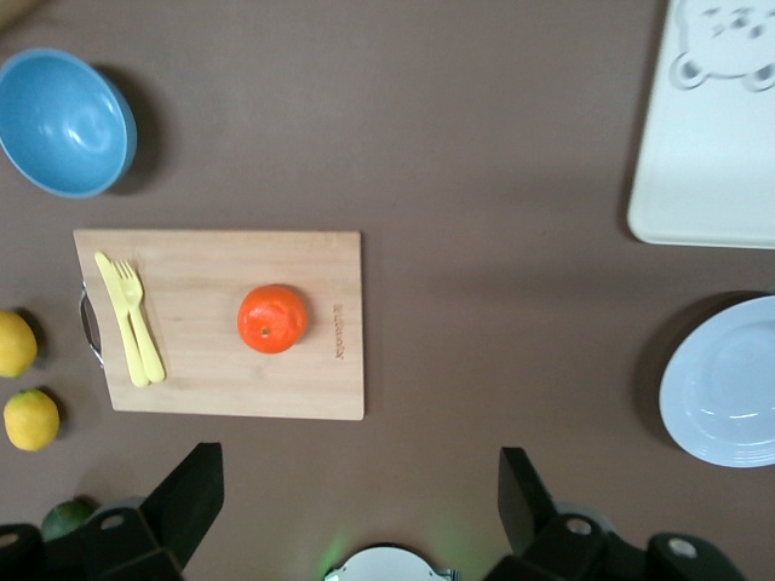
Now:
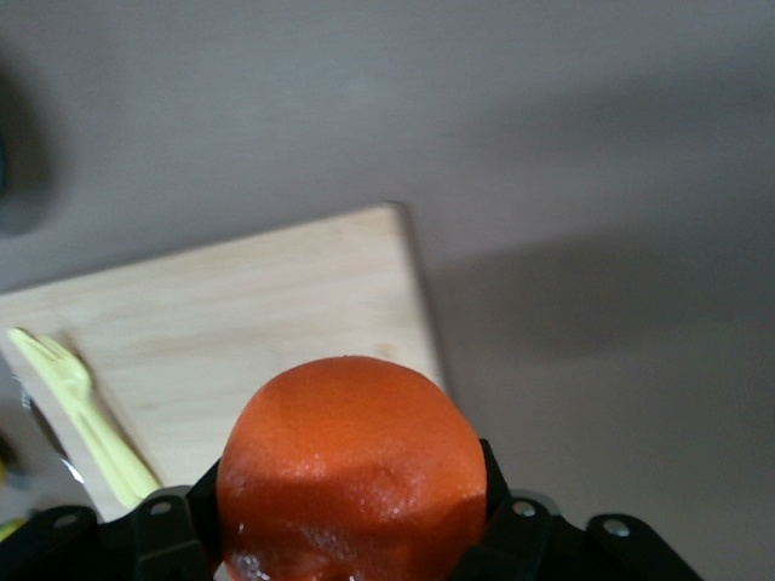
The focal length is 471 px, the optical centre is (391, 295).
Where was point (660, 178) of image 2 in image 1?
[486, 249]
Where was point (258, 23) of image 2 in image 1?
[313, 128]
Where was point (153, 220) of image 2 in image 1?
[219, 209]
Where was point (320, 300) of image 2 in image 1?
[308, 274]
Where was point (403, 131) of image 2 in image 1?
[373, 198]
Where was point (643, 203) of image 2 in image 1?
[477, 259]
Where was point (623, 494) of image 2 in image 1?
[446, 411]
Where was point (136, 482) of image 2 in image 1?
[151, 370]
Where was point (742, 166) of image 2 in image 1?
[520, 252]
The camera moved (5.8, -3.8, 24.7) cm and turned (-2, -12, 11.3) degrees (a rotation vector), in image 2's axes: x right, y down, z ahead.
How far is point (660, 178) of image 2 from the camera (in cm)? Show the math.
In image 1: (486, 249)
Lens distortion: small
Corrected for the turn = (486, 249) rotated by (2, 12, -11.3) degrees = (581, 200)
Parallax in x = 581 - 660 = -79 px
Pixels from centre = 581 - 391 = 190 px
Depth = (focal length · move right - pixels from centre · move ahead) / parallax = (471 · 5.8 - 190 · 24.7) / (-79) = (2731.8 - 4693) / (-79) = -1961.2 / (-79) = 24.8 cm
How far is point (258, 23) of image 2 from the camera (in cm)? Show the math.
In image 1: (313, 128)
Lens distortion: small
Corrected for the turn = (313, 128) rotated by (2, 12, -11.3) degrees = (379, 122)
Parallax in x = 379 - 258 = 121 px
Pixels from centre = 379 - 391 = -12 px
Depth = (focal length · move right - pixels from centre · move ahead) / parallax = (471 · 5.8 - (-12) · 24.7) / 121 = (2731.8 - (-296.4)) / 121 = 3028.2 / 121 = 25.0 cm
